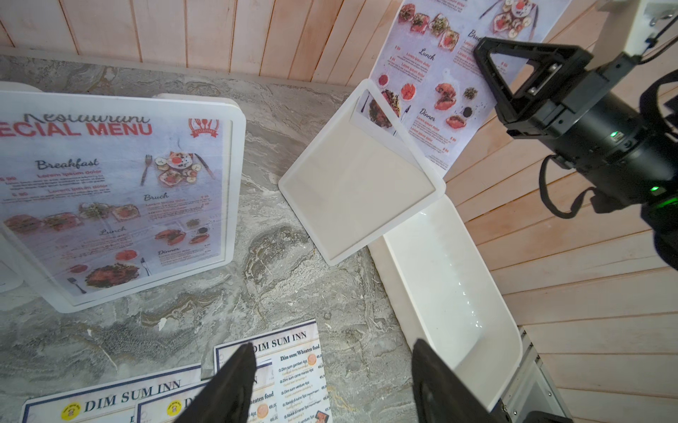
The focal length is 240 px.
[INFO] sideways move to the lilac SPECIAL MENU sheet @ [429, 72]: right by 10.6 centimetres
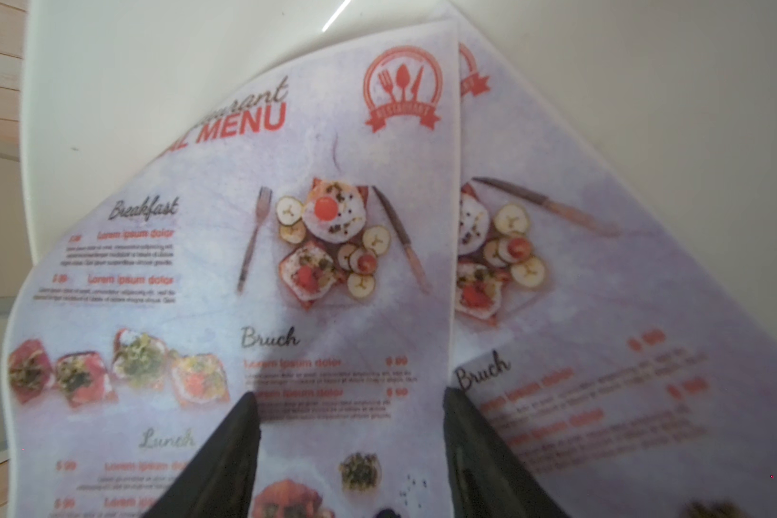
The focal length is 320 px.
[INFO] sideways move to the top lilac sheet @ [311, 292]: left by 1.8 centimetres
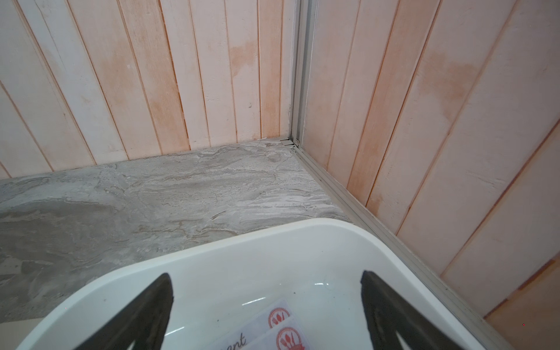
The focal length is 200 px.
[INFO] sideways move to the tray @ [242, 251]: left by 2.8 centimetres
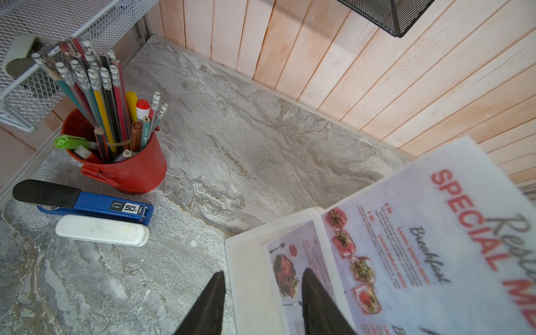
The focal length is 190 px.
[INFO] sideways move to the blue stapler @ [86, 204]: left by 24.1 centimetres
